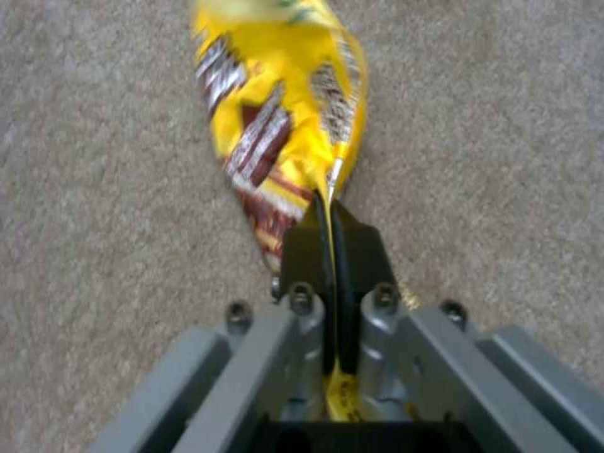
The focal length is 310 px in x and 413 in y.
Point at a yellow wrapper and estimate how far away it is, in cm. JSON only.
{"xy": [282, 73], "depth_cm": 14.0}
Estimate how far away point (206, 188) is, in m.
0.140
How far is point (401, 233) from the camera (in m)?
0.135
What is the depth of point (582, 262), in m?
0.131
